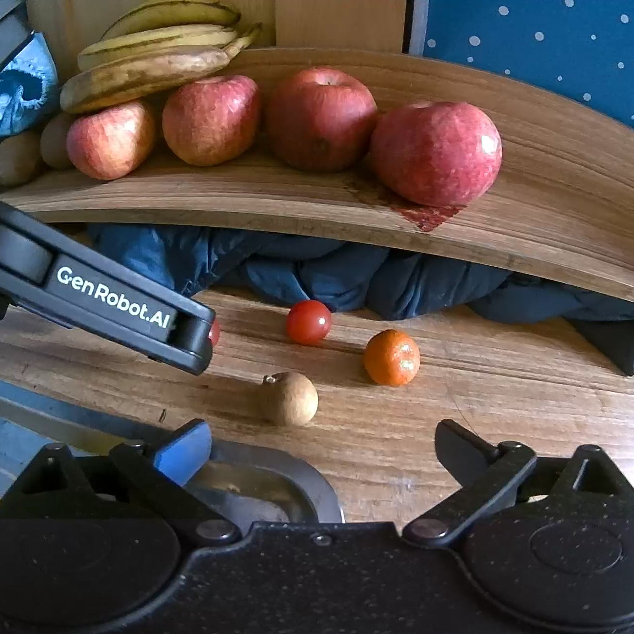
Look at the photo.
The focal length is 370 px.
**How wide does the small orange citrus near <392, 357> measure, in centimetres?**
3.1cm or so.

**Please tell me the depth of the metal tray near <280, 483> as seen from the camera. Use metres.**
About 0.154m from the camera.

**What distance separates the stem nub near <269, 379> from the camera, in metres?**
I'd say 0.171m.

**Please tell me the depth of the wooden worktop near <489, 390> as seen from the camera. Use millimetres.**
About 196mm.

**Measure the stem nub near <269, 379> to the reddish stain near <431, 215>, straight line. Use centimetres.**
Looks like 12.0cm.

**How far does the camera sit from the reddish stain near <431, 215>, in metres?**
About 0.183m.

